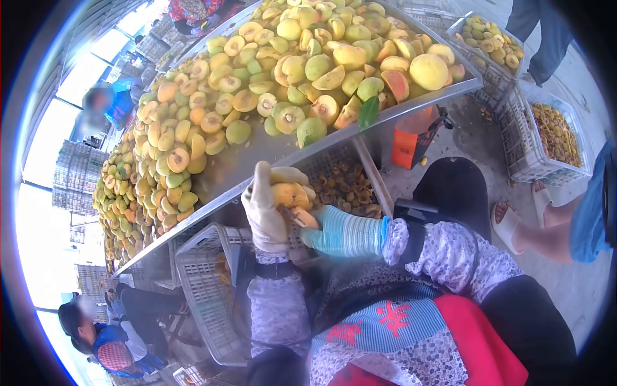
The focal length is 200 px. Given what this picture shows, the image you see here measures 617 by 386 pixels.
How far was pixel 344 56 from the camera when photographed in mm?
306

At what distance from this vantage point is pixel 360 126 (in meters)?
0.32

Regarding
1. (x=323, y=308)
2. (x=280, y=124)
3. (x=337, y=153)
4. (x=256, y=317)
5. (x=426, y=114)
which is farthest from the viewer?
(x=337, y=153)

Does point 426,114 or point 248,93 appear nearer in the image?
point 248,93

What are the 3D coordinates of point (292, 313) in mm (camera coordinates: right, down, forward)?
(-42, 187, 285)

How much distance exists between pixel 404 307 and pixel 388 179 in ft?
2.00

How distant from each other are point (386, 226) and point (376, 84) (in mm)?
238

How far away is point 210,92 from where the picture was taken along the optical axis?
0.47m

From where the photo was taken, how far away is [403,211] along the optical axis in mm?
269

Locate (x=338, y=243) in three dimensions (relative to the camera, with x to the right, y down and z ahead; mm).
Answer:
(27, 58, 255)

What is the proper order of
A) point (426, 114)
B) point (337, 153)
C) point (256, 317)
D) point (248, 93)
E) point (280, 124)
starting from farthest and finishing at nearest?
point (337, 153) → point (426, 114) → point (248, 93) → point (280, 124) → point (256, 317)

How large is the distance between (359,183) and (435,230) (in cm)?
51.3

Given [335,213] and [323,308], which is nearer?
[335,213]

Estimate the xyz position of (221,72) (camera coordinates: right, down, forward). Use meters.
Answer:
(-0.250, -0.328, 0.391)

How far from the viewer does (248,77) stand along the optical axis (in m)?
0.44

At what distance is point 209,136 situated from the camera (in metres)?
0.47

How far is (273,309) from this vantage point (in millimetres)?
269

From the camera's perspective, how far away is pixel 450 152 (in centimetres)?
66.7

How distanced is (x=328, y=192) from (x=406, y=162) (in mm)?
324

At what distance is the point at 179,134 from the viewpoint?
0.42 meters

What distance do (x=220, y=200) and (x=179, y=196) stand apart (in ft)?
0.57

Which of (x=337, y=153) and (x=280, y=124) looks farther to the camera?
(x=337, y=153)

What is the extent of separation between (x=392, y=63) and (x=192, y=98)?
528 millimetres
